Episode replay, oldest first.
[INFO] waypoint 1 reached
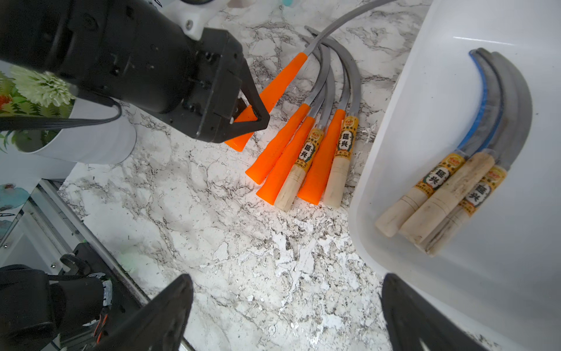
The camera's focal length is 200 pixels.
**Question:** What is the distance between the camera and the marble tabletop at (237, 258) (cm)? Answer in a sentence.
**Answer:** It's roughly 29.7 cm from the lens.

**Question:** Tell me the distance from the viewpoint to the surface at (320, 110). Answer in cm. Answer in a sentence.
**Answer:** Its depth is about 32.3 cm.

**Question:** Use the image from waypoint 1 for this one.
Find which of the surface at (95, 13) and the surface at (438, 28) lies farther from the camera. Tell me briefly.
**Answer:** The surface at (438, 28).

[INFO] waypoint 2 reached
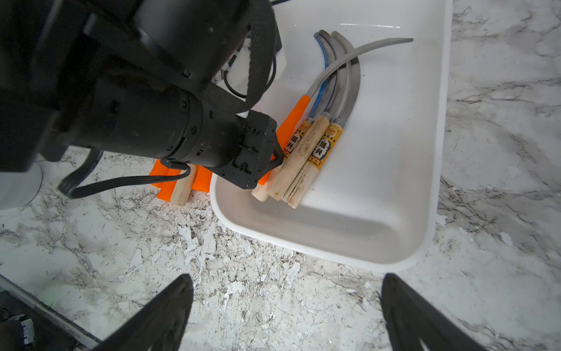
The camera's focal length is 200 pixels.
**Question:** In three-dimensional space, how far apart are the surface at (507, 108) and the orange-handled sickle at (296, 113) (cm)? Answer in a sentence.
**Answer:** I'd say 28.5 cm.

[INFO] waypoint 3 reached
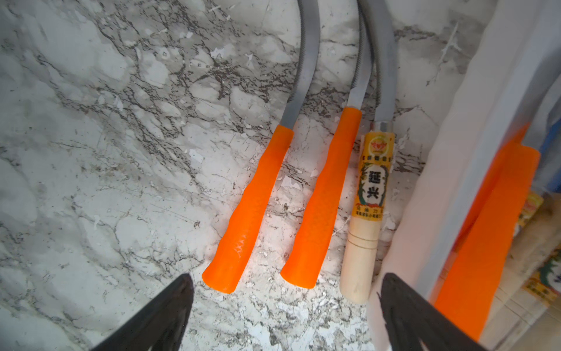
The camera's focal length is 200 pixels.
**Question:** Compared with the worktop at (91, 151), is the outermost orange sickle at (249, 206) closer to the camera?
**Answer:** Yes.

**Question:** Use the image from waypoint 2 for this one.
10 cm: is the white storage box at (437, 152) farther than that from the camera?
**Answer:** Yes.

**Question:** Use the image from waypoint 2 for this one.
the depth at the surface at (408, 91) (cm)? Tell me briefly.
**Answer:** Approximately 28.9 cm.

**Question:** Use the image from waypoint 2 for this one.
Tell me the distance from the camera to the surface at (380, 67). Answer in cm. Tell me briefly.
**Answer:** Estimated at 30.6 cm.

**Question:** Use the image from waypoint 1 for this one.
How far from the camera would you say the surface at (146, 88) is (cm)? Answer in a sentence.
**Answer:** The camera is 10.3 cm from the surface at (146, 88).

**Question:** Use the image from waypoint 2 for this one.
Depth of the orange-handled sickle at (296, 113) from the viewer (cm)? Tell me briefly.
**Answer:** 29.8 cm.

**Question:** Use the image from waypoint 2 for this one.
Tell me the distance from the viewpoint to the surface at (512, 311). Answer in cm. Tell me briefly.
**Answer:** Roughly 22.1 cm from the viewpoint.

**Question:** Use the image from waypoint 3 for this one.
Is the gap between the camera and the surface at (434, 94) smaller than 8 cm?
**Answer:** No.

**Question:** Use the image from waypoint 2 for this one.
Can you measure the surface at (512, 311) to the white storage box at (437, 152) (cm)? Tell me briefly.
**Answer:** About 19.6 cm apart.

